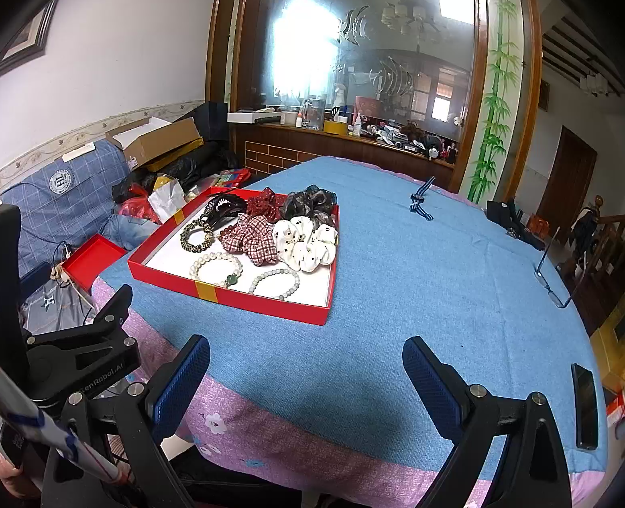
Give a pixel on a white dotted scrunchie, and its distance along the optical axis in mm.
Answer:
[307,241], 336 mm

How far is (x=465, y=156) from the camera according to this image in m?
0.818

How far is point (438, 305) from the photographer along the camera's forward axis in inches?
12.16

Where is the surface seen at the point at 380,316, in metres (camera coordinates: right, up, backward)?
(0.083, -0.075, -0.284)

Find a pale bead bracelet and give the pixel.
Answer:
(275, 283)

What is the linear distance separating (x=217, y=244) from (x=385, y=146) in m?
0.849

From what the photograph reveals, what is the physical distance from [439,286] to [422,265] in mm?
52

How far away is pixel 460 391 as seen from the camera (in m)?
0.063

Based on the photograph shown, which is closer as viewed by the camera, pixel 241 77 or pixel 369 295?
pixel 369 295

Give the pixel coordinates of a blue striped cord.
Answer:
(421, 198)

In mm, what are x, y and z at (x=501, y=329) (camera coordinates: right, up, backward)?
(287, -108, -277)

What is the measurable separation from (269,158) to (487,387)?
4.296 ft

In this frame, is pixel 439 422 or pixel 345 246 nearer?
pixel 439 422

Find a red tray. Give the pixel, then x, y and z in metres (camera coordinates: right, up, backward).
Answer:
(230, 297), at (-0.089, -0.047, -0.256)

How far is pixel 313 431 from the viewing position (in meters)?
0.164

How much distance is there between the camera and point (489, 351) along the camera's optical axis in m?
0.243

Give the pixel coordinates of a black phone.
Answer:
(585, 403)

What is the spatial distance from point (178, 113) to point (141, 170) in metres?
0.722

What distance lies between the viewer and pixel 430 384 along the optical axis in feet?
0.253

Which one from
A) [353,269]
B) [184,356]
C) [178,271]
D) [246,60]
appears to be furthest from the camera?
[246,60]

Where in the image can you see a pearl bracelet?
[216, 268]

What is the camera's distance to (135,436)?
0.126 feet

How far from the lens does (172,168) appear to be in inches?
37.59
